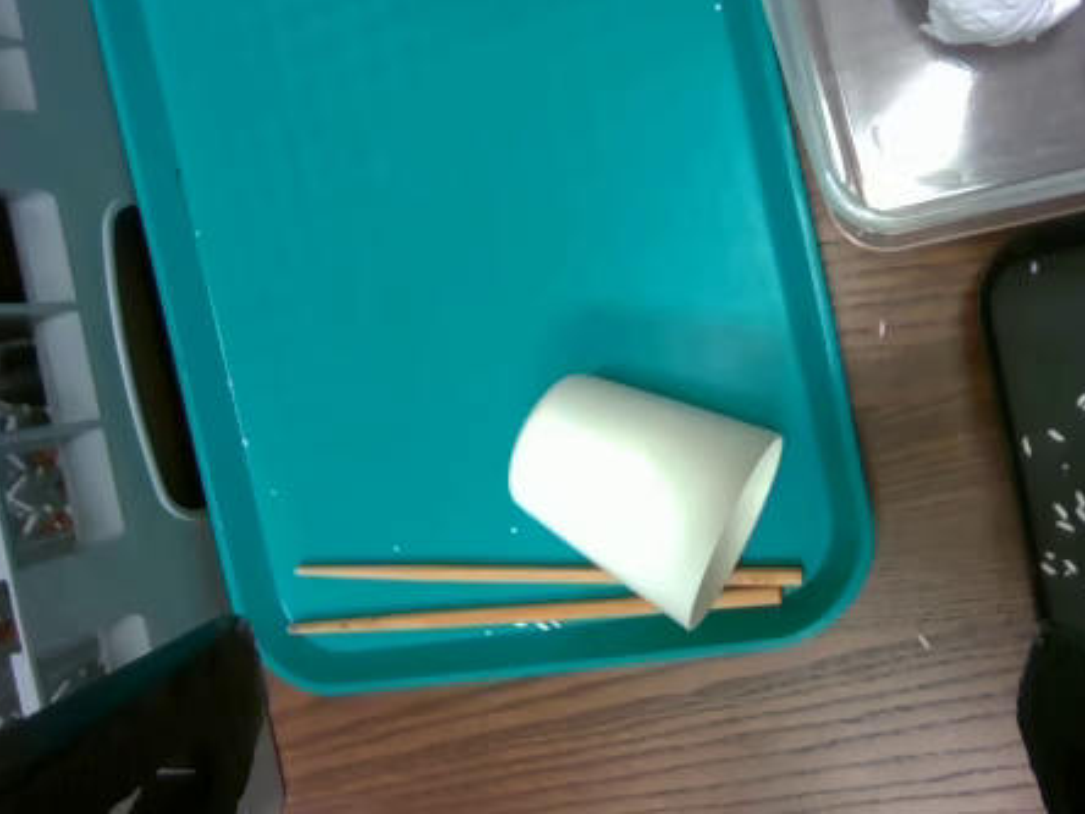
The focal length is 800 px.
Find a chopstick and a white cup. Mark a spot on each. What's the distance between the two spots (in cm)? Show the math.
Chopstick: pixel (739, 597), depth ≈ 32.3 cm
White cup: pixel (641, 475), depth ≈ 26.8 cm
Gap in the image plane ≈ 7.0 cm
Depth gap = 32.3 − 26.8 = 5.5 cm
Straight-line distance = √(gap in the image plane² + depth gap²) = √(7.0² + 5.5²) = 8.9 cm
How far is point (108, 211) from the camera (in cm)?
36.7
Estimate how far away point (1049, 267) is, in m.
0.29
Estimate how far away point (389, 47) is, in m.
0.35
